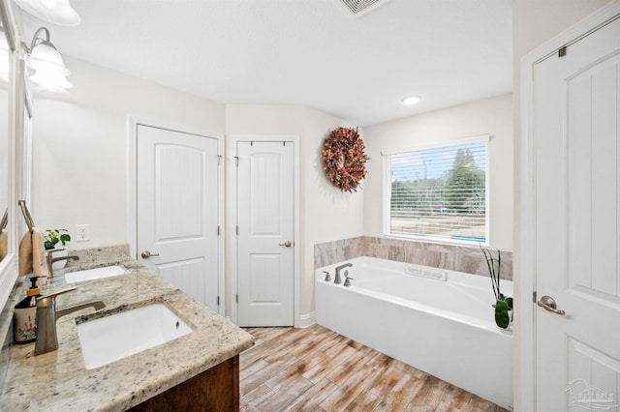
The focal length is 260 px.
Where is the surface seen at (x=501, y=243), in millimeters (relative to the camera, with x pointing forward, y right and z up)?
(2607, 1890, -368)

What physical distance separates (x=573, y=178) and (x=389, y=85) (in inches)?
65.3

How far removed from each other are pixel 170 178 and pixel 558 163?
270cm

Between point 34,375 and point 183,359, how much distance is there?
1.20 feet

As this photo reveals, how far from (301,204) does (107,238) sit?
1.72m

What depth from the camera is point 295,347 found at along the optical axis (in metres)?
2.44

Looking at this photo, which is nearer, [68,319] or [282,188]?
[68,319]

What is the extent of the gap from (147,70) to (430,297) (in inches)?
136

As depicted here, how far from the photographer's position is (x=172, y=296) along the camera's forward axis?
49.6 inches

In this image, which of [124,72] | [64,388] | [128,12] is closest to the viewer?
[64,388]

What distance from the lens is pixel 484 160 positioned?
8.98ft

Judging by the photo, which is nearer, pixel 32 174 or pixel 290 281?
pixel 32 174

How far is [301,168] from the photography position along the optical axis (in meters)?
2.86

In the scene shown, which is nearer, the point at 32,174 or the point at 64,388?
the point at 64,388

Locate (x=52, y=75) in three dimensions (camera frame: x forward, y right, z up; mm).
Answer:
(1396, -1361, 689)

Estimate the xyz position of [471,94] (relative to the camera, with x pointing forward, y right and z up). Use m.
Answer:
(2.57, 1.57, 1.09)

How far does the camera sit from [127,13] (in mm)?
1489

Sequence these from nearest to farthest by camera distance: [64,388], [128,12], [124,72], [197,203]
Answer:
[64,388] → [128,12] → [124,72] → [197,203]

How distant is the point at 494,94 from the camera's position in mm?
2572

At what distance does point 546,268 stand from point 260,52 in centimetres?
210

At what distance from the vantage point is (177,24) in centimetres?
159

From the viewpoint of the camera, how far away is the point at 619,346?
3.16 ft

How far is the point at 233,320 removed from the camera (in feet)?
9.22
